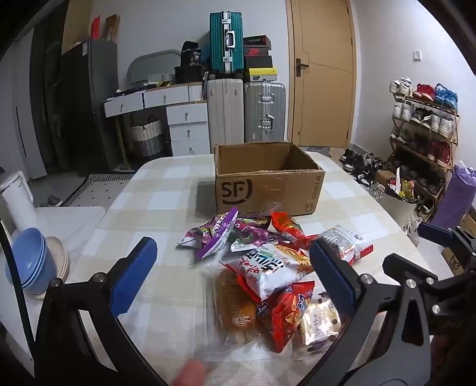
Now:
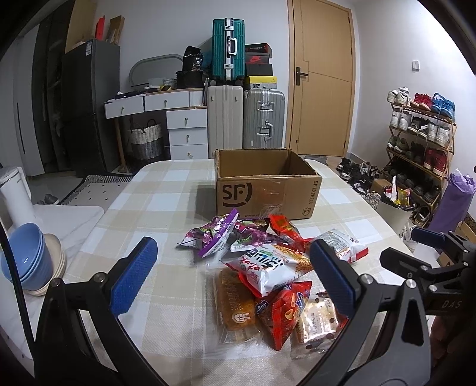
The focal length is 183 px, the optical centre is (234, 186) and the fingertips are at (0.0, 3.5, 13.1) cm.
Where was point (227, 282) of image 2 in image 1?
[227, 284]
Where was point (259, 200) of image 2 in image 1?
[260, 197]
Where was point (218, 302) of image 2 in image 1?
[218, 304]
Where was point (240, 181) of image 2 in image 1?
[239, 178]
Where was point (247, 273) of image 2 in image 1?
[246, 276]
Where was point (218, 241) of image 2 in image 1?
[217, 241]
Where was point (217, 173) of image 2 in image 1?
[216, 170]
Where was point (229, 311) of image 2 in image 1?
[229, 314]
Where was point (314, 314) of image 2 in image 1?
[317, 315]
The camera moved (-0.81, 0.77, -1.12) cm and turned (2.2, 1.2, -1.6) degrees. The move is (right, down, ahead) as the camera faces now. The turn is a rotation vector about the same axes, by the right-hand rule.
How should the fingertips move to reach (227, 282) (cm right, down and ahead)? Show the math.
In image 1: (227, 284)
Lens distortion: large, but it mostly cancels out here
Without the rotation = (227, 284) rotated by (-2.2, -1.2, 1.6) degrees = (220, 293)
Shift in y = 293 - 282 = 11 px
Pixels from centre = 293 - 186 = 107 px
Depth = (focal length * move down - pixels from centre * move ahead) / shift = (183 * 0.77 - 107 * (-1.12)) / 11 = (140.91 - (-119.84)) / 11 = 260.75 / 11 = 23.7 cm
Right of the camera: about -1.0 cm
Down from the camera: about 13.9 cm
Offset = (right, down, depth) - fingertips = (-1.0, 13.9, 23.7) - (0.0, 3.5, 13.1) = (-1.0, 10.4, 10.6) cm
If I closed now, would that point be between the fingertips? no
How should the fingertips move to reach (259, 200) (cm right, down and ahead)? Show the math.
In image 1: (260, 197)
Lens distortion: small
Without the rotation = (260, 197) rotated by (-2.2, -1.2, 1.6) degrees = (256, 205)
Shift in y = 205 - 200 = 5 px, too small to triangulate
Depth by eye: about 36.7 cm
Right of the camera: about 5.2 cm
Down from the camera: about 2.9 cm
Offset = (right, down, depth) - fingertips = (5.2, 2.9, 36.7) - (0.0, 3.5, 13.1) = (5.2, -0.6, 23.6) cm
If I closed now, would that point be between the fingertips? no
